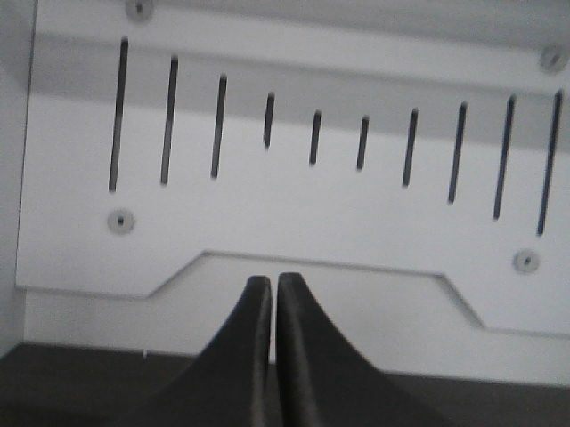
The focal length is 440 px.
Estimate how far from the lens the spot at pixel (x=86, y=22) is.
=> Around 866 mm
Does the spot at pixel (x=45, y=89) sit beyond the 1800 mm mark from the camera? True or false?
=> False
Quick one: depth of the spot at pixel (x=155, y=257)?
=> Around 902 mm
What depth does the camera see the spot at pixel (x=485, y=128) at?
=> Around 915 mm
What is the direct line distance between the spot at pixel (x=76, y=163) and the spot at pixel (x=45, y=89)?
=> Around 154 mm
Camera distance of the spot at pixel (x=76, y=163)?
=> Around 881 mm
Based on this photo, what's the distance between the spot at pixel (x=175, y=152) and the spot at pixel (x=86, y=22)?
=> Around 302 mm
